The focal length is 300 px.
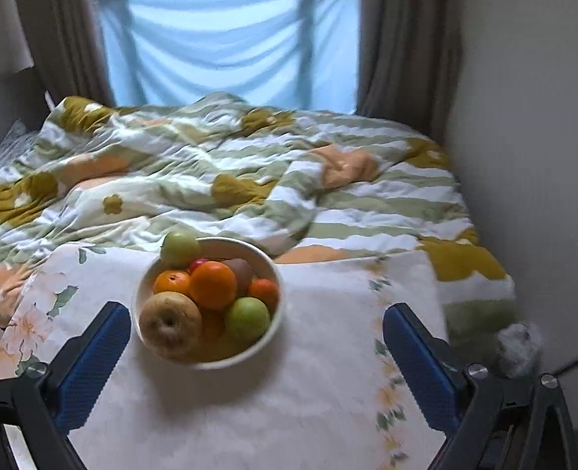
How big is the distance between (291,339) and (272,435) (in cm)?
12.7

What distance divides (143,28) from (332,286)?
61.00 inches

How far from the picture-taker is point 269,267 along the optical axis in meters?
0.406

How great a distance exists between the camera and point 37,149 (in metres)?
0.846

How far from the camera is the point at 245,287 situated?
14.72 inches

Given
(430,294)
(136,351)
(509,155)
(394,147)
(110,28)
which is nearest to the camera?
(136,351)

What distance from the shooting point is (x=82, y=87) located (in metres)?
1.159

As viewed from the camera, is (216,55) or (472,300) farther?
(216,55)

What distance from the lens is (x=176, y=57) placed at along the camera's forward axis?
128.0 cm

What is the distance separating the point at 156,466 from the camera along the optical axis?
0.775 ft

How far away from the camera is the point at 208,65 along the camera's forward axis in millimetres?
1320

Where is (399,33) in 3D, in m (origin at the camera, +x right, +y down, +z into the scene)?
(0.497, -0.838, 1.015)

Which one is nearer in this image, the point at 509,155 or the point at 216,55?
the point at 509,155

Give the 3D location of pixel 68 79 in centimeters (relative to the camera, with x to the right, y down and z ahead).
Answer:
(-110.1, -79.1, 108.1)

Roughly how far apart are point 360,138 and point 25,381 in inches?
45.87

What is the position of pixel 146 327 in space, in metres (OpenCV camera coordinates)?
(-0.147, 0.099, 0.282)

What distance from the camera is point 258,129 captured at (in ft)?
3.673

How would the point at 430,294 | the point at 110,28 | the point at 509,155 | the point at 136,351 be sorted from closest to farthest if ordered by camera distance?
the point at 136,351, the point at 430,294, the point at 509,155, the point at 110,28

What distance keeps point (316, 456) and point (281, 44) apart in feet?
4.994

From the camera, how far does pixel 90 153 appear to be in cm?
84.5

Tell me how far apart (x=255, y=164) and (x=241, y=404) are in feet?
2.546

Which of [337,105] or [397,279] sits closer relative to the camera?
[397,279]

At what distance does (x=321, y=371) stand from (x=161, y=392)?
19.3 cm
